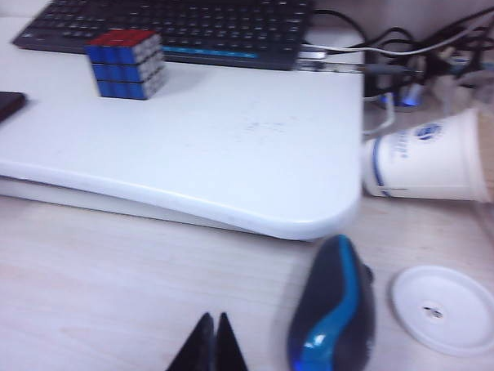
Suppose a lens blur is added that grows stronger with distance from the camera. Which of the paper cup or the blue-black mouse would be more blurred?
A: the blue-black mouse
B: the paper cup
B

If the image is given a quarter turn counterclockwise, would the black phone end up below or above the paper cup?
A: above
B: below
B

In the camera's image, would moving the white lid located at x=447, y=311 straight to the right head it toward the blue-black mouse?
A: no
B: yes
A

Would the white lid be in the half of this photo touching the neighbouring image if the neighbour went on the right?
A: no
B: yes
B

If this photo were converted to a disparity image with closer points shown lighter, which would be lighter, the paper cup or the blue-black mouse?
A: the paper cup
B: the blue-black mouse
B

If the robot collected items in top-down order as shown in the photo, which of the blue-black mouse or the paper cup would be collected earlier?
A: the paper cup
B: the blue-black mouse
A

